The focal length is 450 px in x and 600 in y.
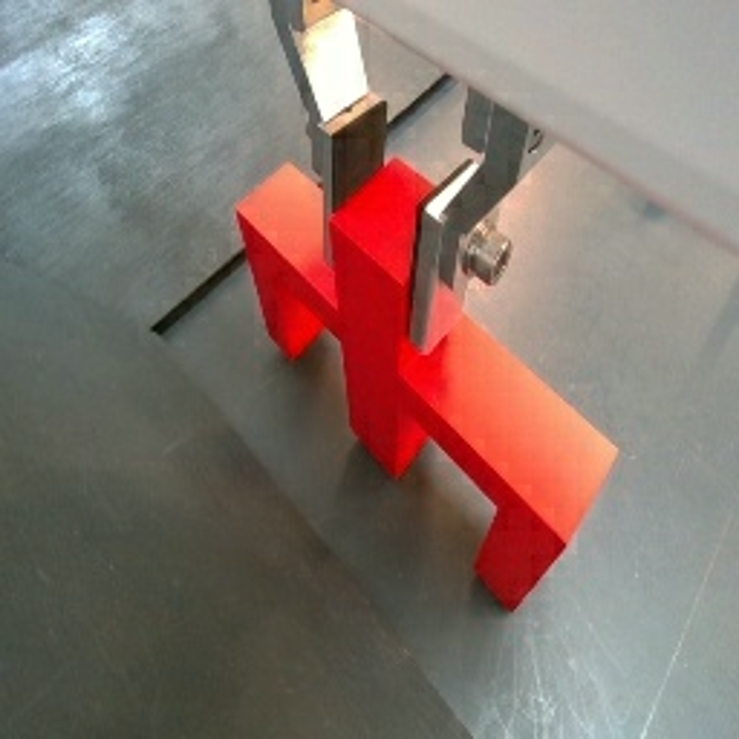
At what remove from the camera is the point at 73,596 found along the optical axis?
0.116 meters

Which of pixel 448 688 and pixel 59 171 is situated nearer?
pixel 448 688

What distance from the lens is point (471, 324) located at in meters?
0.170

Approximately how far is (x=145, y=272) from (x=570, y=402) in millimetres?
232

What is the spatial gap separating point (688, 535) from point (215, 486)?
20.1cm

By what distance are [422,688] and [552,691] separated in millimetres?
52

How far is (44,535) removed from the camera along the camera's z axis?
124mm

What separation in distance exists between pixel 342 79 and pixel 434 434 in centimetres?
9.4

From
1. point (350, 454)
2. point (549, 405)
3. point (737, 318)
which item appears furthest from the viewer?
point (737, 318)

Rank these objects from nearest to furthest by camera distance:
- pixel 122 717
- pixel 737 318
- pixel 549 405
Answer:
pixel 122 717, pixel 549 405, pixel 737 318

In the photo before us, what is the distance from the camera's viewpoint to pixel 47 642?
10.4 cm

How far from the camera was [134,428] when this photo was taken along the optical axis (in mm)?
178

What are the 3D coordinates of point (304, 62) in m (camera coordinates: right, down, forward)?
(-0.015, -0.063, 0.121)

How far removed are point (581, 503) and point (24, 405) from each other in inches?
7.34

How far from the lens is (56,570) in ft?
0.387

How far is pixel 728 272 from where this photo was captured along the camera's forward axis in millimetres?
257

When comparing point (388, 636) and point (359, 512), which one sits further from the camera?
point (359, 512)

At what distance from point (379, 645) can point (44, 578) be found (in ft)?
0.354

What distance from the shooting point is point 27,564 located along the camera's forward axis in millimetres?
115

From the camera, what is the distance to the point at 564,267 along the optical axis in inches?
10.48

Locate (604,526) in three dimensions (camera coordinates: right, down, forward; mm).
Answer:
(107, 51, 197)

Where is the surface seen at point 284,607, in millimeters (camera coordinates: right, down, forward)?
(-26, 60, 153)
